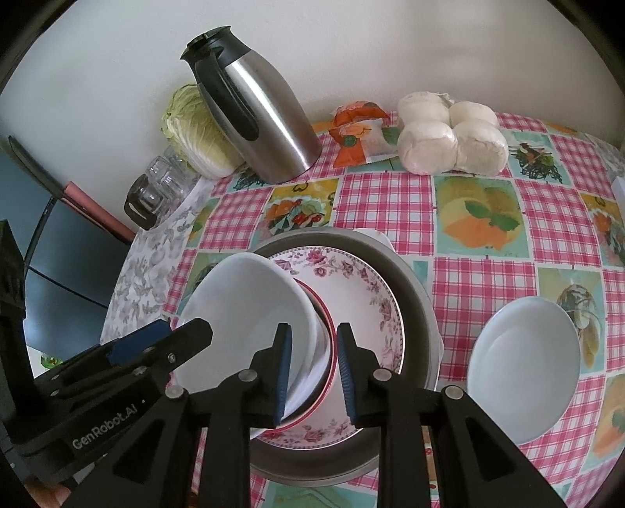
Input: Let me know the depth of the point at (x=108, y=232). Measure in inches.
Output: roughly 42.9 in
Input: At which pixel can you see a tilted white bowl, and how far away, in inches?
Output: (x=250, y=312), 6.6 in
Input: For the metal pan seen at (x=413, y=289) and the point at (x=368, y=415), how much farther from the camera is the first, in inches?
Output: roughly 4.2 in
Input: Which lies at the greater depth: the floral plate or the point at (x=143, y=376)?
Output: the floral plate
Input: Between the point at (x=466, y=106) and the point at (x=353, y=180), how far is it, in inches?
Output: roughly 7.9 in
Input: Give a pixel on the checkered tablecloth, and its distance along the optical axis in inches.
Output: (x=386, y=203), 11.0 in
